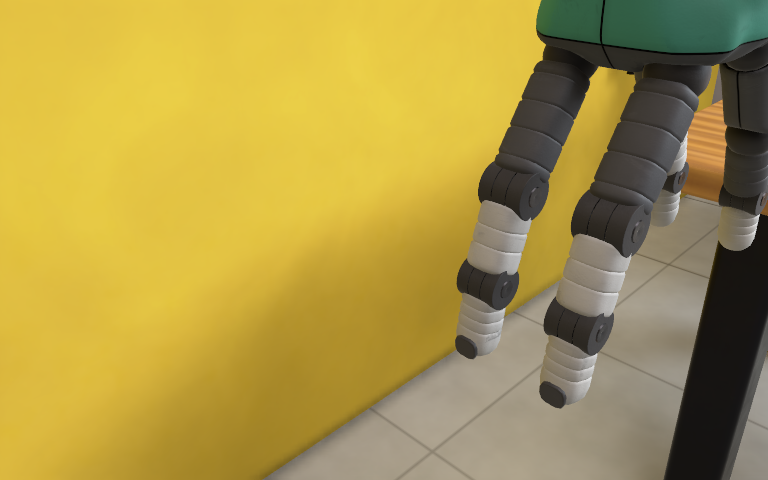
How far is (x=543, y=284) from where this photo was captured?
6.820 ft

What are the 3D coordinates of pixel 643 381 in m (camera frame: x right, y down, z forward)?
(0.672, 0.367, 1.685)

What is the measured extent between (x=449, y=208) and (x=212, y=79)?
729 mm

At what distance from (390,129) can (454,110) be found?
0.207 meters

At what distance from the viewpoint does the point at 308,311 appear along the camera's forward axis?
136.7 centimetres

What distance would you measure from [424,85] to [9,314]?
89.6cm

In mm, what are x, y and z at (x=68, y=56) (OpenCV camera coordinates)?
(-430, -250, 887)

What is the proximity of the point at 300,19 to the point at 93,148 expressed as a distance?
0.415 m

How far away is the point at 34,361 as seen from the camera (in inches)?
38.82

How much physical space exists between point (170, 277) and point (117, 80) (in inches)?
13.33

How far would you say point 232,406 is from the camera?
51.16 inches

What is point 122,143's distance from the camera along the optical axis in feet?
3.205

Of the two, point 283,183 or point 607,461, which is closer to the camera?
point 283,183

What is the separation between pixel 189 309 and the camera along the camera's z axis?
1.155 m

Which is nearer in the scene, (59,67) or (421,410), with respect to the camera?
(59,67)

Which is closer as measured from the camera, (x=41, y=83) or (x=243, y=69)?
(x=41, y=83)

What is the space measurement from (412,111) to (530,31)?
438 millimetres

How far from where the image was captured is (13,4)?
82.3cm

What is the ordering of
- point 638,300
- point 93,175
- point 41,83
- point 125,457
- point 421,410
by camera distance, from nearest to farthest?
point 41,83
point 93,175
point 125,457
point 421,410
point 638,300

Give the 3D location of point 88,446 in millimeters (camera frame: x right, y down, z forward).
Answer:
(-499, 348, 1097)

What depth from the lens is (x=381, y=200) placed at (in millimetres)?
1419

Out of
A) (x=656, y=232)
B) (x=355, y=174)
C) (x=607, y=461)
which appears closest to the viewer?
(x=355, y=174)

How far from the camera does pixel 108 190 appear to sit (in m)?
0.984
